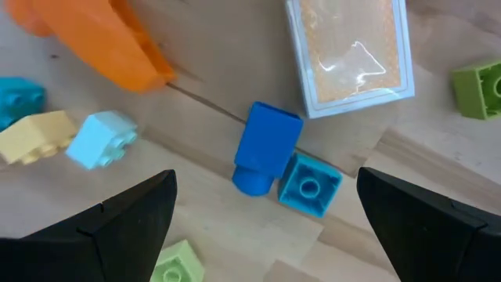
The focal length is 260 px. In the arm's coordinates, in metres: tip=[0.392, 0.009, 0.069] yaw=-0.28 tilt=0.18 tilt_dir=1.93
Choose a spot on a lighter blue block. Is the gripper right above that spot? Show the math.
Lighter blue block: at (309, 186)
Going straight down, the gripper lands at: (274, 154)
Offset right in the image ≈ 0.023 m
Offset up in the image ≈ -0.026 m
Image right, in the arm's axes = (cos(yaw), sin(yaw)) = (cos(-0.28), sin(-0.28)) = (0.961, -0.276)
Image up, in the arm's axes = (-sin(yaw), cos(yaw)) = (0.276, 0.961)
Move = offset right * image right + offset up * image up = 0.023 * (0.961, -0.276) + (-0.026) * (0.276, 0.961) = (0.015, -0.031) m
New position = tip + move = (0.392, 0.009) + (0.015, -0.031) = (0.407, -0.022) m
Length of the move = sqrt(0.015^2 + (-0.031)^2) = 0.034 m
Lined up (within 0.02 m)? 0.034 >= 0.02, so no
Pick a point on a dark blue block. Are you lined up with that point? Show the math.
Dark blue block: at (266, 145)
Going straight down, the gripper lands at: (274, 154)
Offset right in the image ≈ -0.006 m
Offset up in the image ≈ 0.005 m
Image right, in the arm's axes = (cos(yaw), sin(yaw)) = (cos(-0.28), sin(-0.28)) = (0.961, -0.276)
Image up, in the arm's axes = (-sin(yaw), cos(yaw)) = (0.276, 0.961)
Move = offset right * image right + offset up * image up = -0.006 * (0.961, -0.276) + 0.005 * (0.276, 0.961) = (-0.004, 0.006) m
New position = tip + move = (0.392, 0.009) + (-0.004, 0.006) = (0.388, 0.015) m
Length of the move = sqrt((-0.004)^2 + 0.006^2) = 0.007 m
Lined up (within 0.02 m)? 0.007 < 0.02, so yes
